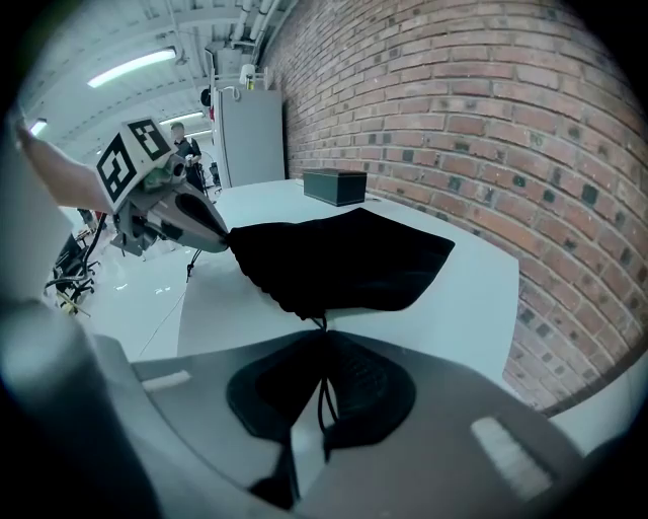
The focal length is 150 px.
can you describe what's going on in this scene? a gripper with marker patterns on it is at one end of a black piece of fabric, which is stretched out above a white table, while the gripper carrying the camera is at the near side. a dark box sits farther back on the table next to a brick wall. behind that is a bright room with ceiling lights and someone in dark clothes.
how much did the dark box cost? can't tell from the photo
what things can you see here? there's a black fabric item, a dark box, a white table, a gripper with black-and-white square markers, a brick wall, a tall pale cabinet and a person in the background.
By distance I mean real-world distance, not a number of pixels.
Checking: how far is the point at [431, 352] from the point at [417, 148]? The distance from the point at [431, 352] to the point at [417, 148] is 21.9in.
